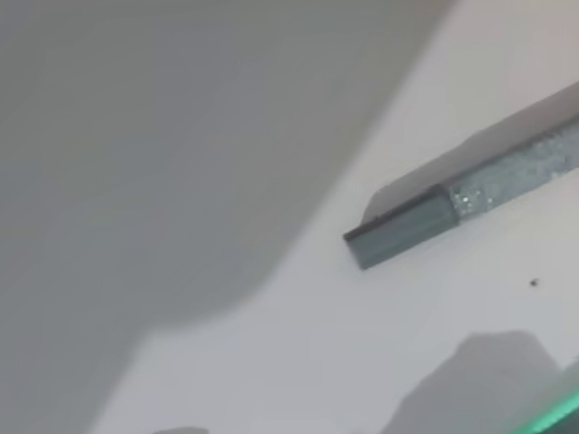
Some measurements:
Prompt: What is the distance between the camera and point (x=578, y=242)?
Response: Approximately 12.1 inches.

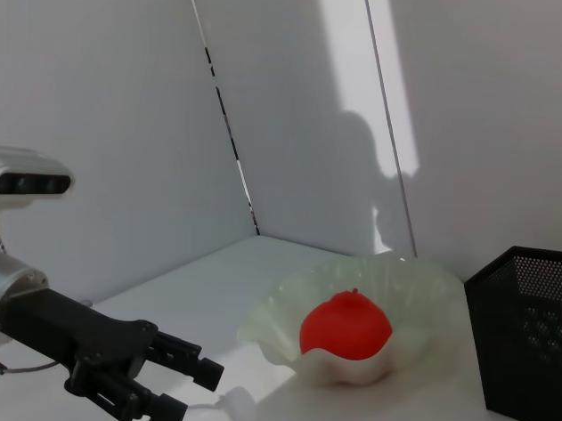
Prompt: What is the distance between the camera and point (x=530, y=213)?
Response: Approximately 20.4 inches.

